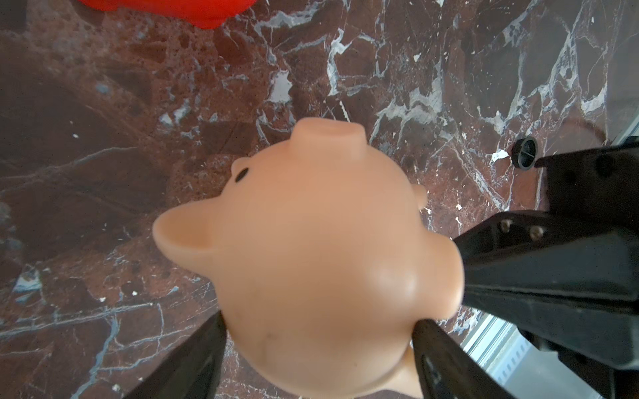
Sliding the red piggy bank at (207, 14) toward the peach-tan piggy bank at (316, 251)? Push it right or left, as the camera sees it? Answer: Right
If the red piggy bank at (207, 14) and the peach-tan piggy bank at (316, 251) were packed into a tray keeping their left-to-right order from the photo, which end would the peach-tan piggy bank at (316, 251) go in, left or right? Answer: Right
